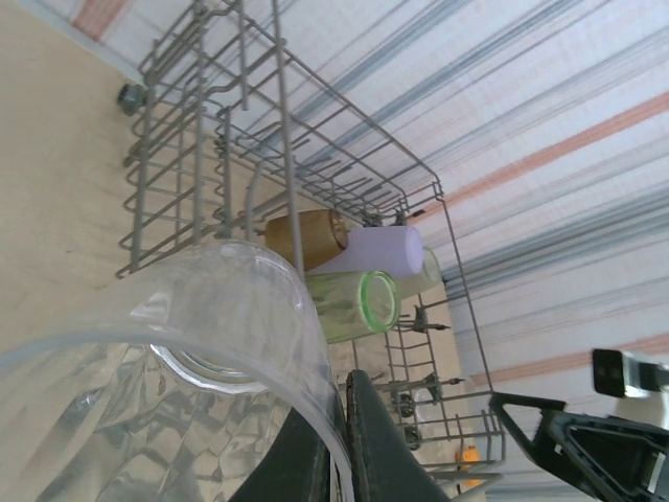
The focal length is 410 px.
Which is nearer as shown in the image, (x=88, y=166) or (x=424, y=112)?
(x=88, y=166)

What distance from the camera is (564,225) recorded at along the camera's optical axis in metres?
0.895

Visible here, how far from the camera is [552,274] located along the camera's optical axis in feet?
3.028

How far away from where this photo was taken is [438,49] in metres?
0.524

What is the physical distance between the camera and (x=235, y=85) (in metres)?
0.530

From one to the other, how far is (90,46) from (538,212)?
82.6 centimetres

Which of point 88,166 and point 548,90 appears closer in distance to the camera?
point 88,166

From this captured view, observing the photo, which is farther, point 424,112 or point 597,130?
point 597,130

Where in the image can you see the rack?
(282, 135)

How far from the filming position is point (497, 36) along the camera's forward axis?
511 millimetres

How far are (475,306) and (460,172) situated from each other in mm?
419

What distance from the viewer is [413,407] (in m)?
0.631

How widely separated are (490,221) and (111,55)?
738 millimetres

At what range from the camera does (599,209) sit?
84.7 centimetres

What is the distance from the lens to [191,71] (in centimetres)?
51.3

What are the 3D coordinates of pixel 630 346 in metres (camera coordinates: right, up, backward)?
(0.584, -0.191, -0.783)

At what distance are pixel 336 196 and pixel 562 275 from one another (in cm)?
56.6

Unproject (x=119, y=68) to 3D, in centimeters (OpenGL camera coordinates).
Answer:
(-25.3, 21.6, -48.4)
